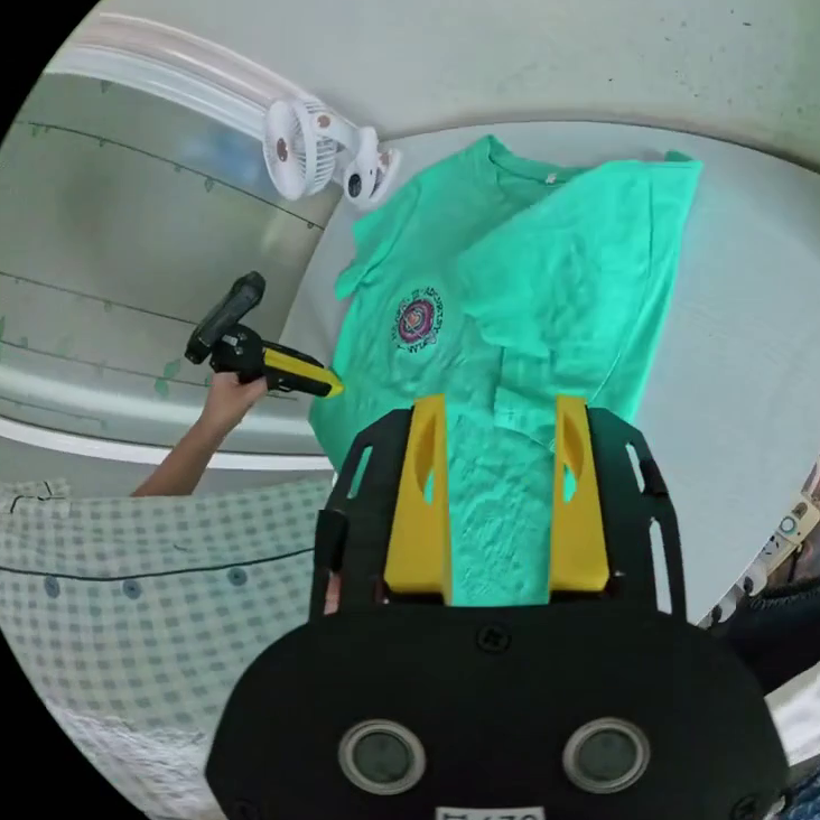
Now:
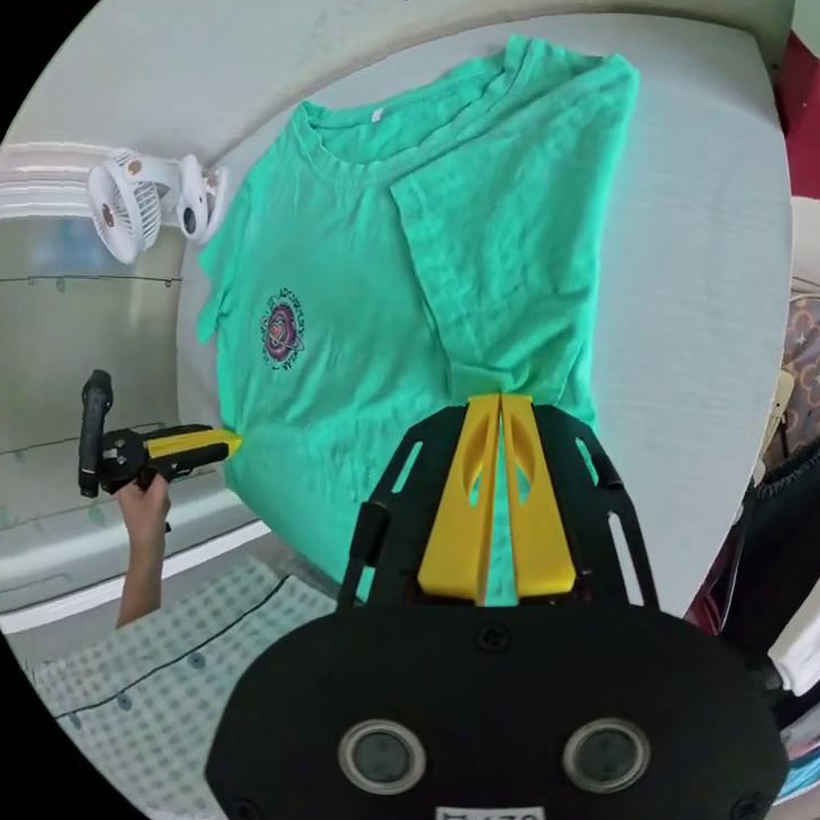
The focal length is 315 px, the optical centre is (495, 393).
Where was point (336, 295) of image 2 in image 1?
[478, 314]
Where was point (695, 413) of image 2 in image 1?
[715, 505]
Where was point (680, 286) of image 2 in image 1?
[738, 408]
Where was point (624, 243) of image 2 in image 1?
[709, 362]
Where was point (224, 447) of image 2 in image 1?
[327, 387]
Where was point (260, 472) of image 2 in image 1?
[350, 420]
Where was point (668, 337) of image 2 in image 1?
[716, 442]
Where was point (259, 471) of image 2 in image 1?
[349, 419]
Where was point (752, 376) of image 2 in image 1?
[767, 492]
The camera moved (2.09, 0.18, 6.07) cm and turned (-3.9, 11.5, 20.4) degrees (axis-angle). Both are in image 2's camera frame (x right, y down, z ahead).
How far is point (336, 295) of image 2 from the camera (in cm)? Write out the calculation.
Match in image 1: (478, 314)
Lens distortion: too large to triangulate
Depth ≈ 22.4 cm
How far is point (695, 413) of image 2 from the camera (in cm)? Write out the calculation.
Match in image 1: (715, 505)
Lens distortion: too large to triangulate
Depth ≈ 15.1 cm
